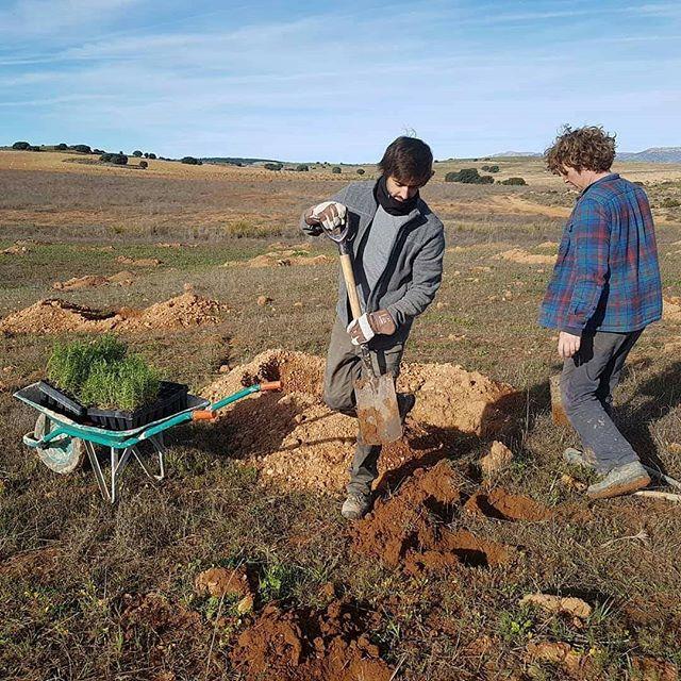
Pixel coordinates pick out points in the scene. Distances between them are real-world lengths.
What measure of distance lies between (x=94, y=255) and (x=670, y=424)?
2072cm

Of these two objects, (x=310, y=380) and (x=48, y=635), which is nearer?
(x=48, y=635)

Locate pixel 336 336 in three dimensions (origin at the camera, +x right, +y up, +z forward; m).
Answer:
(-0.02, 0.02, 3.75)

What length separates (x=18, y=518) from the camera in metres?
3.65

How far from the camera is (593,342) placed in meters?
3.79

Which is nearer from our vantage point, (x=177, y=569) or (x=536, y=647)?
(x=536, y=647)

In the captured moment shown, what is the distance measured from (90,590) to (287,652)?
43.9 inches

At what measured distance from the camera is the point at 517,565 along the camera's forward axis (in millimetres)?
3234

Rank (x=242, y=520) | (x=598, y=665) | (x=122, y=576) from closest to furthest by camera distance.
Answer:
(x=598, y=665), (x=122, y=576), (x=242, y=520)

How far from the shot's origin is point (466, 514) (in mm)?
3680

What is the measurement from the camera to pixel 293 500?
399 cm

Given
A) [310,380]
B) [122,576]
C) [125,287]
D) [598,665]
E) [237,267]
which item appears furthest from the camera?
[237,267]

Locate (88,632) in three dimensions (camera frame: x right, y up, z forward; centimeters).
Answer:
(-114, -132, 275)

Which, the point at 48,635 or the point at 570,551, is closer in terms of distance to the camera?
the point at 48,635

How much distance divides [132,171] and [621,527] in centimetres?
7233

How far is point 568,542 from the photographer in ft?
11.2

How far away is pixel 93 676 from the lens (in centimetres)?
253

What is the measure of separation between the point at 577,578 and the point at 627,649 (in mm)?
520

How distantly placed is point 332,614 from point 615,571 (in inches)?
60.7

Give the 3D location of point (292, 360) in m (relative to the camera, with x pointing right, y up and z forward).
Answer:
(-0.50, -0.20, 6.30)

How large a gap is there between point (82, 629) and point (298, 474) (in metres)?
1.80

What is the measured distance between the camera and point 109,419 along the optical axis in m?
3.89

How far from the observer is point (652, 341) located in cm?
825
